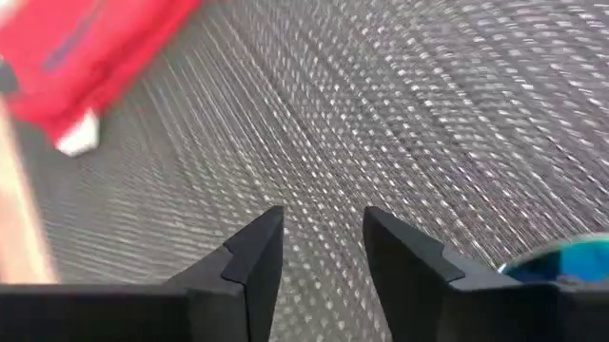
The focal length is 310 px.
Which one is more in the foreground, the teal utensil at (561,271) or the spot at pixel (94,20)?
=> the teal utensil at (561,271)
between the spot at pixel (191,36) and the spot at pixel (433,241) which is further from camera
=> the spot at pixel (191,36)
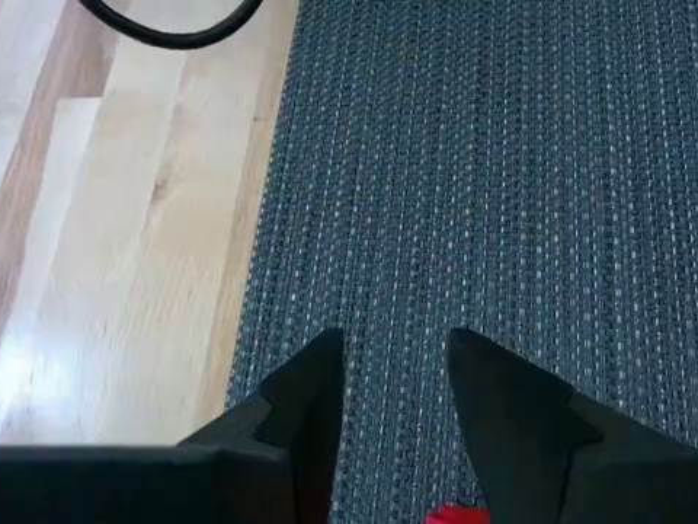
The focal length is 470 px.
Which one is more in the foreground, the placemat at (541,189) or the spot at pixel (135,483)?
=> the spot at pixel (135,483)
between the spot at pixel (192,203) and the spot at pixel (471,502) which is further from camera
=> the spot at pixel (192,203)
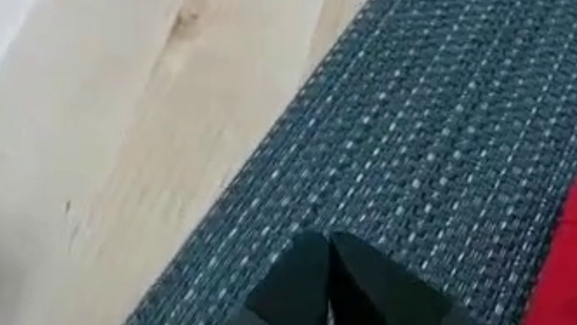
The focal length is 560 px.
between the spot at pixel (285,280) and the spot at pixel (270,171) which is further from camera
=> the spot at pixel (270,171)
